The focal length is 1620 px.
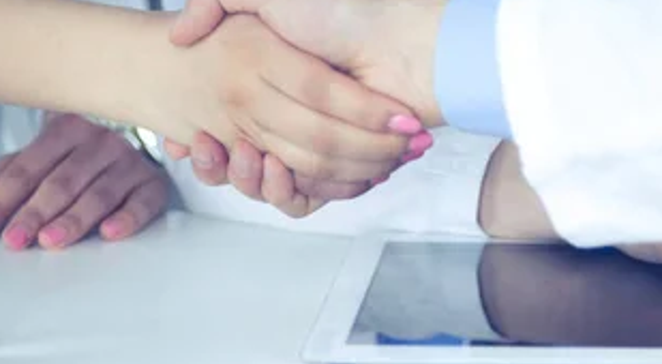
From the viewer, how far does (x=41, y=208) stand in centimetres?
108

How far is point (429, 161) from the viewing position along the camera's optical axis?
3.85 ft

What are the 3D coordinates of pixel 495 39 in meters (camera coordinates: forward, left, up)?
(0.82, -0.08, 0.07)

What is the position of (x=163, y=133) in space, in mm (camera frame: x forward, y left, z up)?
(1127, 115, 33)

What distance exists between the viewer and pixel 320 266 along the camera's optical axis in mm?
1013

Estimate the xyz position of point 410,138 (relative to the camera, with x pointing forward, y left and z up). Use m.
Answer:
(1.00, -0.05, 0.03)

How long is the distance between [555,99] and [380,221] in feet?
1.19

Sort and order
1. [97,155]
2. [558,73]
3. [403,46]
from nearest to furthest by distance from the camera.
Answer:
[558,73]
[403,46]
[97,155]

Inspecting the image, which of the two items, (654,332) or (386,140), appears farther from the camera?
(386,140)

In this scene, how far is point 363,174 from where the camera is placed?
105 centimetres

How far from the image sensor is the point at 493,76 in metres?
0.84

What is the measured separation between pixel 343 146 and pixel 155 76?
0.50ft

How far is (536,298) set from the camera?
914 mm

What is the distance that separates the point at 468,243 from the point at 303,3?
7.3 inches

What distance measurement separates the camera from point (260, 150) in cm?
109

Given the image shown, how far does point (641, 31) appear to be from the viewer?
77 cm

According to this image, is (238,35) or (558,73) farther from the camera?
(238,35)

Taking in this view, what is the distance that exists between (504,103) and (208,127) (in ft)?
1.10

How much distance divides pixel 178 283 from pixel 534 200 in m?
0.24

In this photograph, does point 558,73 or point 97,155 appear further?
point 97,155

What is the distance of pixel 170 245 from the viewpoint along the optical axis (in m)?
1.07

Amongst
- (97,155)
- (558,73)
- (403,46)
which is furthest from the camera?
(97,155)

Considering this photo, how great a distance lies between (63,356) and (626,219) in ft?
0.99
